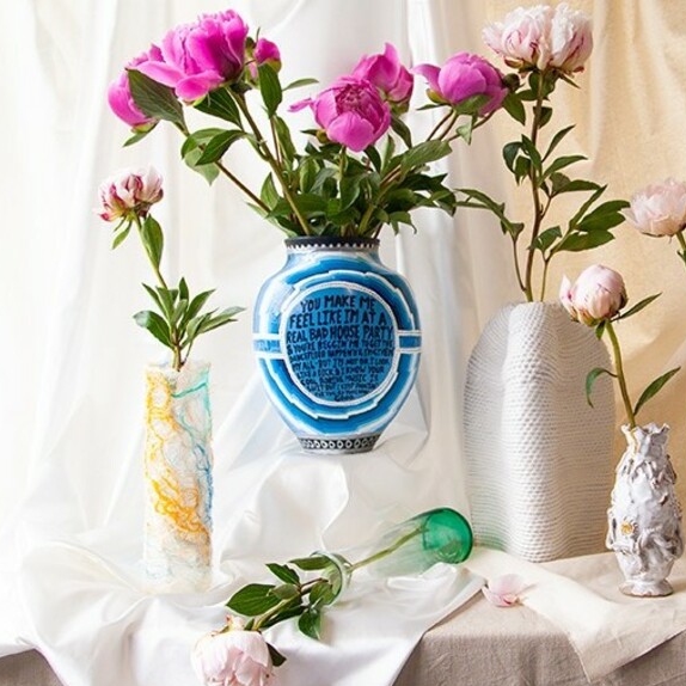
Question: Work out how long the white textured ribbed vase near (538, 435) is. In meters, please. Roughly is fine.
Answer: 0.3 m

Question: Am I right that the yellow swirl pattern on vase near (177, 478) is wider than 0.04 m? Answer yes or no.
Answer: Yes

Question: how long the yellow swirl pattern on vase near (177, 478) in real life
In meters, please. Roughly is fine.
Answer: 0.2 m

Question: 0.054 m wide hole, the small white ornate vase near (645, 513) pass or not
Answer yes or no.
Answer: No

